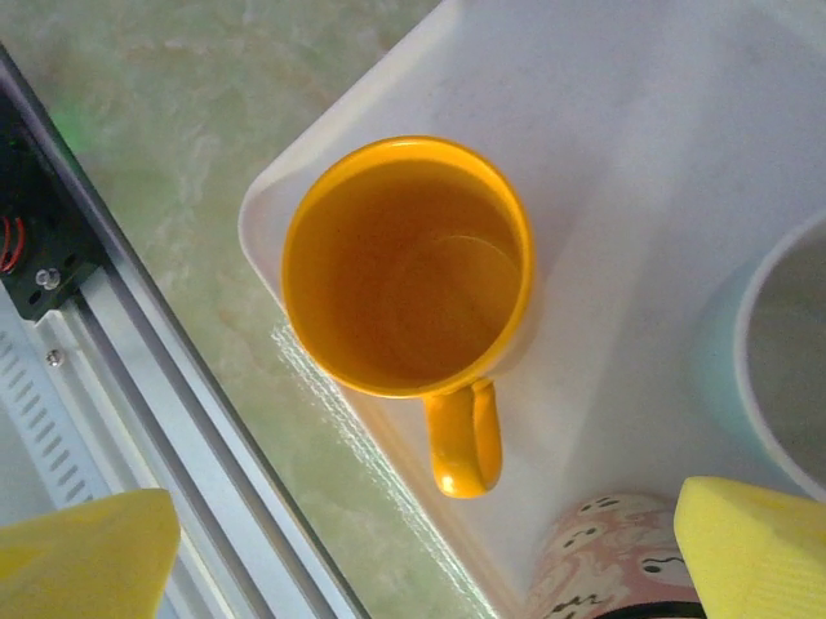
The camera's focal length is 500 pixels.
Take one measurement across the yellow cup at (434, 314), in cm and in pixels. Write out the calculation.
Actual size ≈ 7.5 cm
Edge pixels: (283, 289), (517, 329)
Apparent size = √((517 − 283)² + (329 − 289)²) = 237 px
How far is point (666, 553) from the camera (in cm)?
13.0
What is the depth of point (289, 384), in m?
0.270
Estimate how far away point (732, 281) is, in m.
0.214
